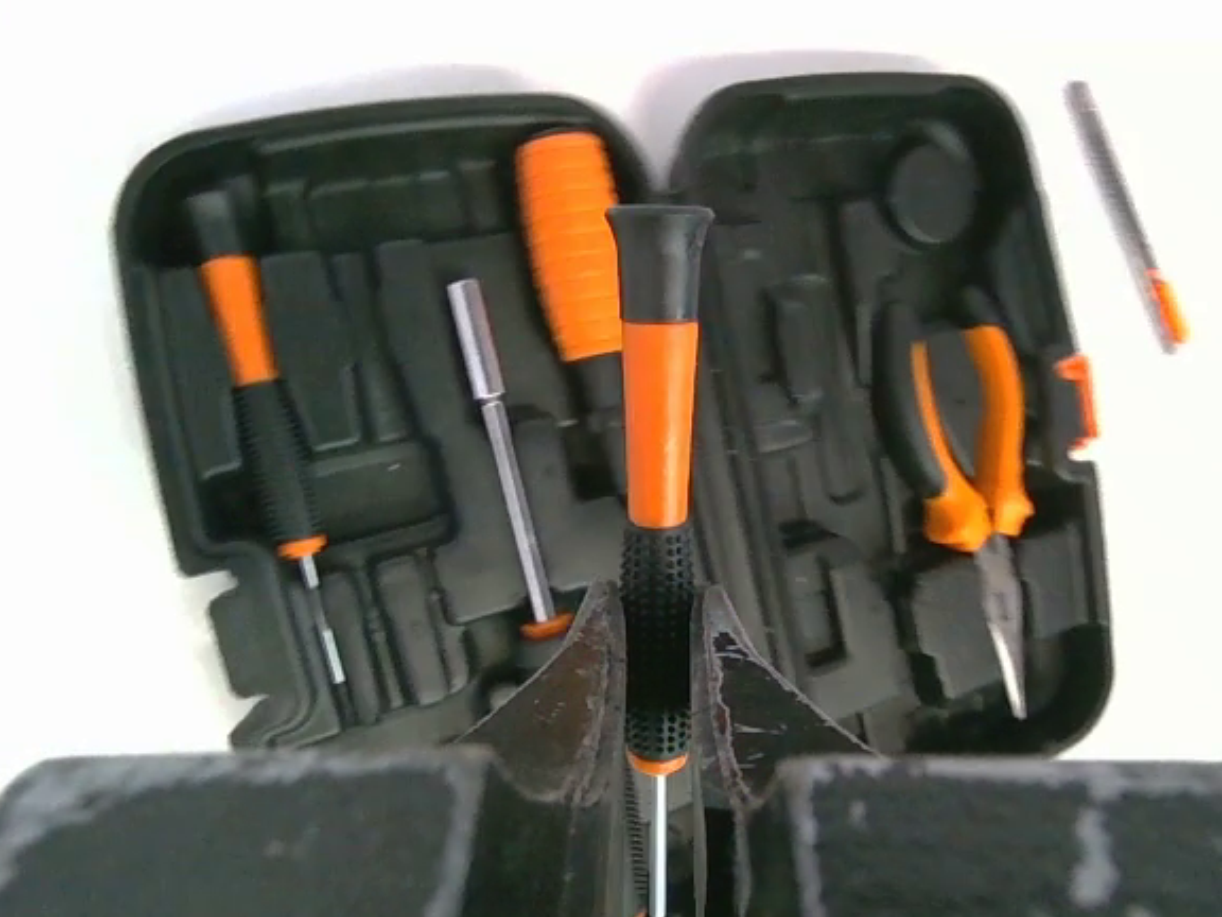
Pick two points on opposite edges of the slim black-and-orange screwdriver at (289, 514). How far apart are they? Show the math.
Physical size ≈ 13.6 cm
Endpoints: (212, 192), (335, 706)
Size in pixels = √((335 − 212)² + (706 − 192)²) = 529 px
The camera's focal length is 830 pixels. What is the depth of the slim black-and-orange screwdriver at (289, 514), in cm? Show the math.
Distance from the camera = focal length × physical size ÷ size in pixels = 830 × 13.6 ÷ 529 = 21.3 cm
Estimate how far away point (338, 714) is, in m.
0.223
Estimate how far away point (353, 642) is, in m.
0.223
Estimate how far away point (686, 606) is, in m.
0.134
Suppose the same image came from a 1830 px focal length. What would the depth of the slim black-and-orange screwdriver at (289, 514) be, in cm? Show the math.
Distance from the camera = focal length × physical size ÷ size in pixels = 1830 × 13.6 ÷ 529 = 47.0 cm
